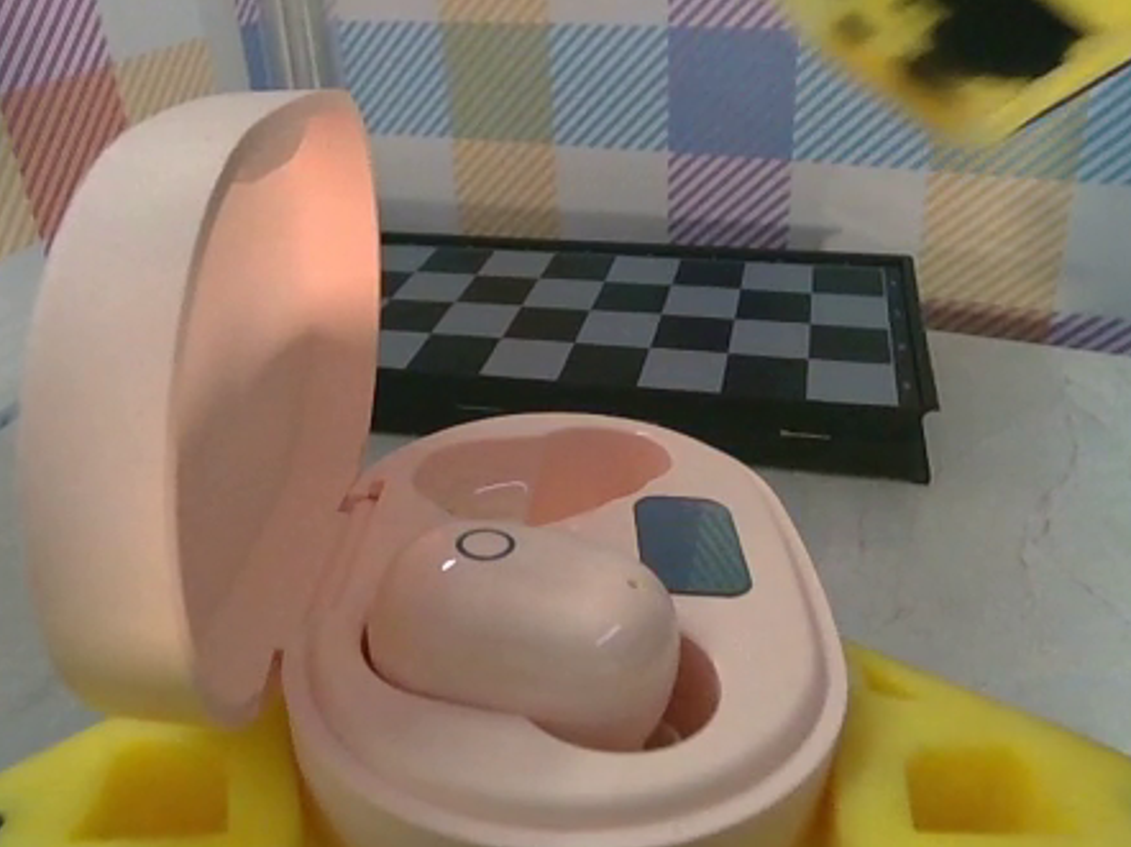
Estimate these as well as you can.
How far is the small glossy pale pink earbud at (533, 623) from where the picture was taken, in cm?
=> Close to 6.2 cm.
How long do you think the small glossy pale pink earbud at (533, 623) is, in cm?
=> It's about 2.0 cm long.
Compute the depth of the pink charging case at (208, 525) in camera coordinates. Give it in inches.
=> 2.8 in or so.
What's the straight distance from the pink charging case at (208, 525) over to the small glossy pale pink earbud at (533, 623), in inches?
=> Estimated: 1.0 in.
